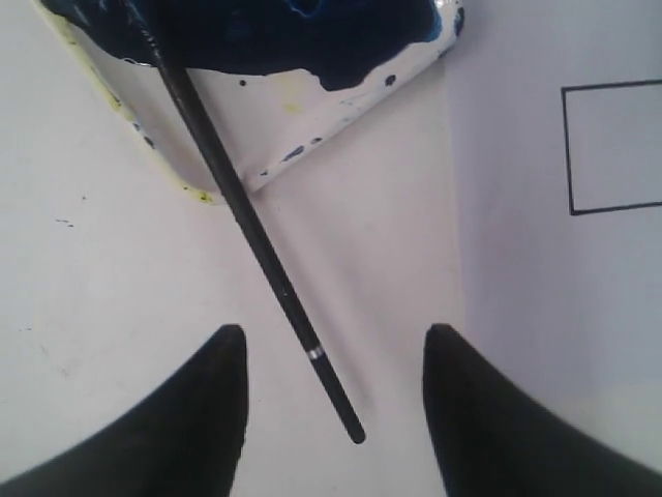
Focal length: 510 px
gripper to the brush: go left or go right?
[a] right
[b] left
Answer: [b] left
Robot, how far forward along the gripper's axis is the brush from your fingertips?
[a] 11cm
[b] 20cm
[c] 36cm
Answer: [b] 20cm
